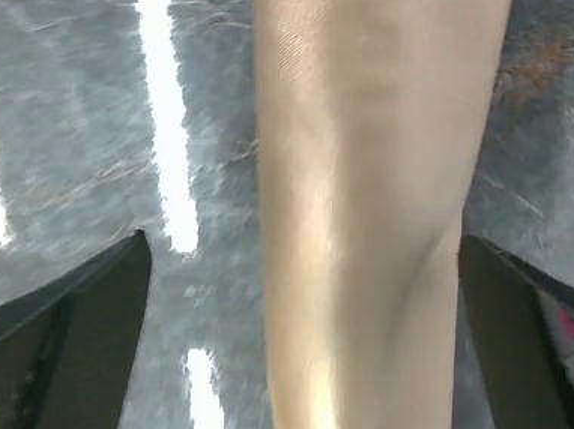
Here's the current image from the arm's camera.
Input: I'd like the distance from the camera to pixel 199,233.
1: 377 mm 2: 192 mm 3: 739 mm
Output: 2
Input: camera to pixel 424,422 distance pls
1: 80 mm 2: 164 mm 3: 234 mm 4: 115 mm
Output: 2
Input: From this vantage point, how far off is pixel 271,351?
1: 168 mm 2: 105 mm
Output: 1
Input: How far is pixel 199,233 from pixel 424,422?
1: 187 mm 2: 88 mm 3: 397 mm 4: 842 mm
Output: 2
Input: Does pixel 547,239 or pixel 57,267 sit farther from the camera?
1: pixel 547,239 2: pixel 57,267
Output: 2
Input: How far from the camera would you say pixel 365,150 is?
1: 542 mm 2: 139 mm 3: 274 mm
Output: 2
Input: Tell me how far into the scene pixel 209,198 sits, measured from the camera.
1: 88 mm 2: 186 mm 3: 391 mm
Output: 2
Input: Pixel 365,150 and pixel 547,239: distance?
1: 324 mm 2: 121 mm 3: 198 mm 4: 74 mm
Output: 4
